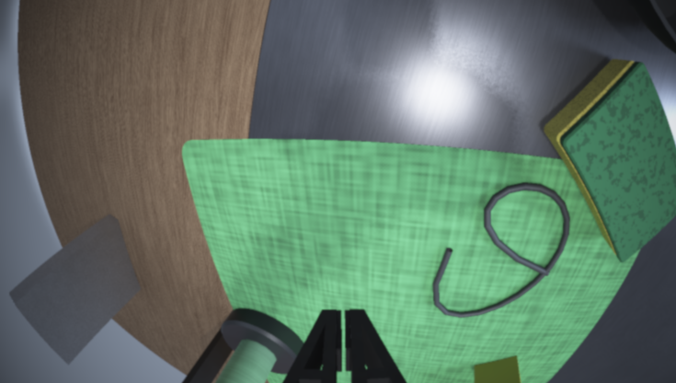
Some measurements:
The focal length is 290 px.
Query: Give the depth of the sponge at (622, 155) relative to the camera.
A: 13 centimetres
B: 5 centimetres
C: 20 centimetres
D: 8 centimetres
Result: D: 8 centimetres
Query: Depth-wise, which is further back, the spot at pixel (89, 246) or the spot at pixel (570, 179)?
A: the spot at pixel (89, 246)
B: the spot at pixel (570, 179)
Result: A: the spot at pixel (89, 246)
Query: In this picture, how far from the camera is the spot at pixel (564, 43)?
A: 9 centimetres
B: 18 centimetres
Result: A: 9 centimetres
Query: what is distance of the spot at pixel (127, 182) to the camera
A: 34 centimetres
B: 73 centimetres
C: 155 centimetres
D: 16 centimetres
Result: C: 155 centimetres
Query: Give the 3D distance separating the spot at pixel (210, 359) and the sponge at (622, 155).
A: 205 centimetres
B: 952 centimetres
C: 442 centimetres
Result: A: 205 centimetres
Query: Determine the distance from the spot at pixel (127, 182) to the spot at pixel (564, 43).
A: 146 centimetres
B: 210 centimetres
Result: B: 210 centimetres
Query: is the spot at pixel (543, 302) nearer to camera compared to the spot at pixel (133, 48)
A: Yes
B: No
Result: A: Yes
